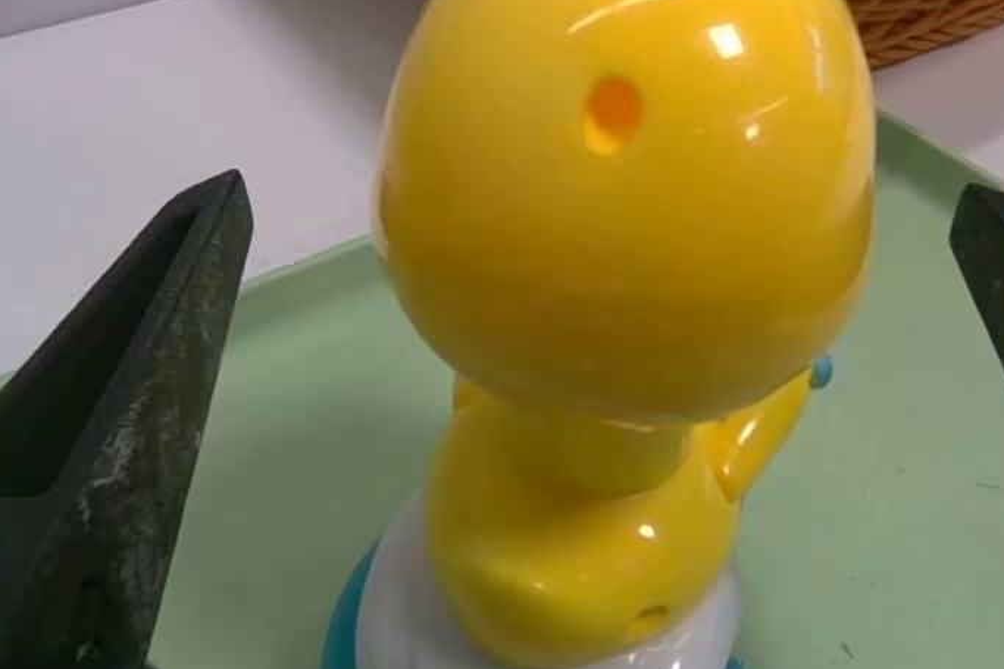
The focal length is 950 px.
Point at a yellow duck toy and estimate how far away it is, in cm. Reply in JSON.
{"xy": [624, 205], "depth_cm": 7.7}
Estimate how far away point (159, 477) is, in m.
0.089
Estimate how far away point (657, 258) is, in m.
0.078
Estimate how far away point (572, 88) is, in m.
0.076
